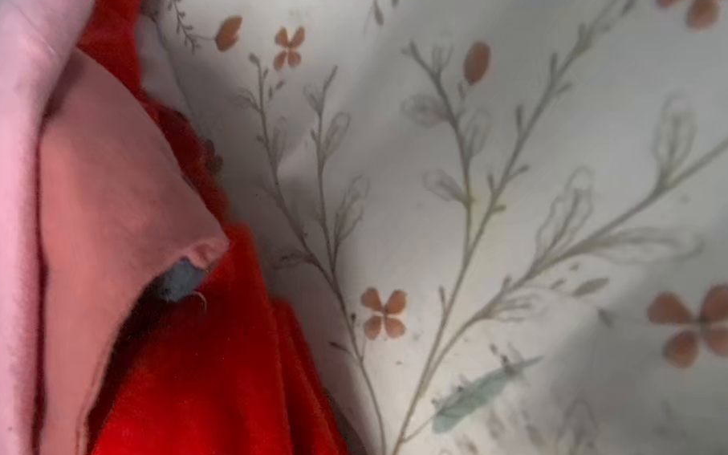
The spot at 249,45 sits 16.8 cm from the camera.
The distance between the lens and the spot at 721,282 is 10.8 cm.
The range from the camera to the spot at 535,131 is 12.5 cm.
The camera is separated from the spot at 573,58 by 12.2 cm.
Checking the spot at 395,38 against the spot at 695,172, the one with less depth is the spot at 695,172.
The picture puts the spot at 603,63 at a depth of 12.0 cm.
